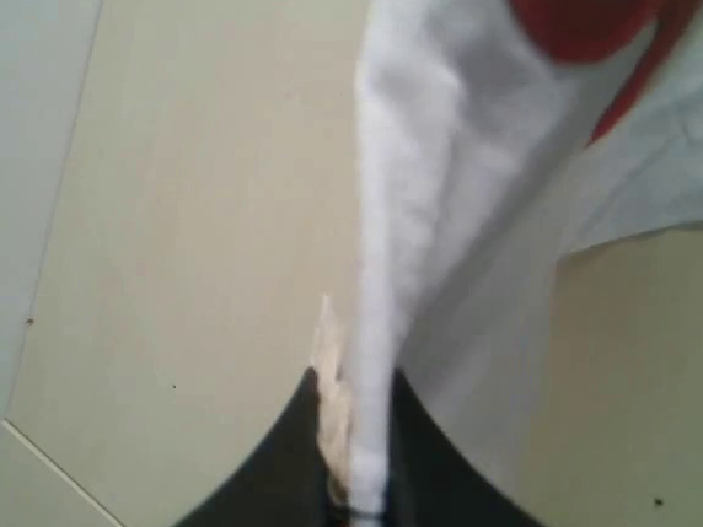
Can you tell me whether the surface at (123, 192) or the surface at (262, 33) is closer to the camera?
surface at (262, 33)
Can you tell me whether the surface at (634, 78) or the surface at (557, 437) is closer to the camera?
surface at (634, 78)
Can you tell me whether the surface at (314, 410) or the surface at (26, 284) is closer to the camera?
surface at (314, 410)
